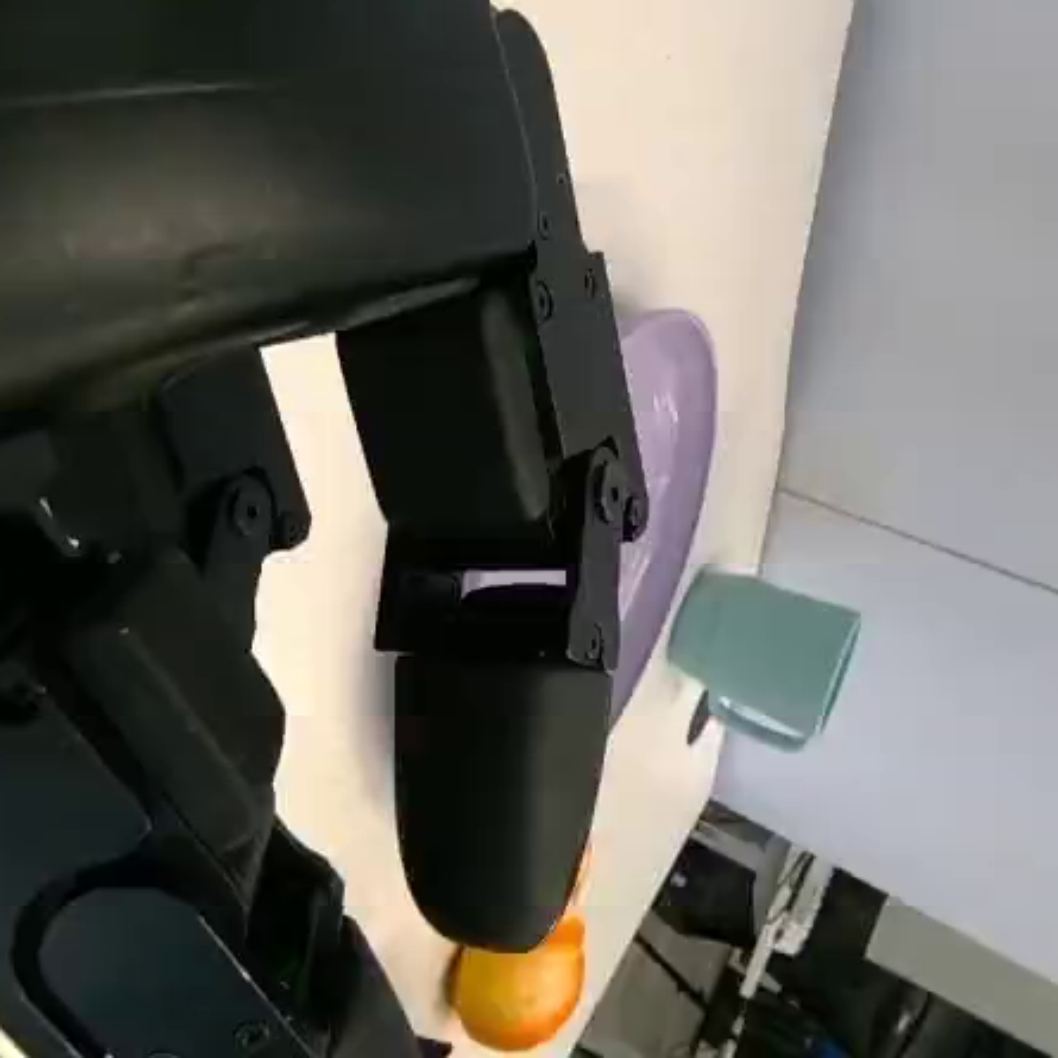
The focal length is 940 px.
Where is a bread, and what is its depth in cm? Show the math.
Pixel: (519, 994)
Edge pixels: (454, 1014), (584, 961)
Size in pixels = sqrt((584 - 454)^2 + (1014 - 961)^2) = 140 px
Physical size: about 6.1 cm
Distance from the camera = focal length * physical size / size in pixels = 940 * 6.1 / 140 = 41.0 cm
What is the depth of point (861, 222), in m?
0.541
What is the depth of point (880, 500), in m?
0.628
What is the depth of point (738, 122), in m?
0.389
